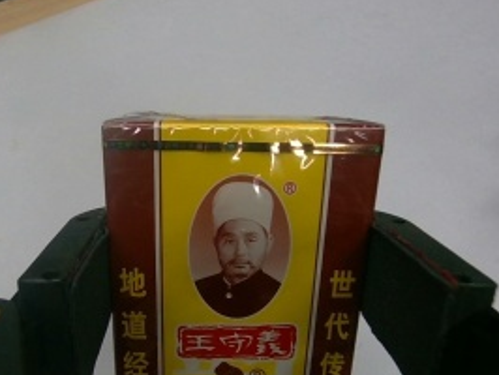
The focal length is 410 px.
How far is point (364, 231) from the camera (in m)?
0.083
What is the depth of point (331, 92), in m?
0.276
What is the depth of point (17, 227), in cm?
21.9
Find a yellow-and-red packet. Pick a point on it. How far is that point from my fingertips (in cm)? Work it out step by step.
Where the fingertips would meet: at (232, 237), depth ≈ 11.2 cm
Yellow-and-red packet: at (241, 194), depth ≈ 8.0 cm
Forward = object depth - fingertip depth = 8.0 - 11.2 = -3.2 cm
Right of the fingertips ≈ -0.1 cm
Down from the fingertips ≈ -1.0 cm
Total distance = √(forward² + right² + down²) = √((-3.2)² + (-0.1)² + (-1.0)²) = 3.4 cm
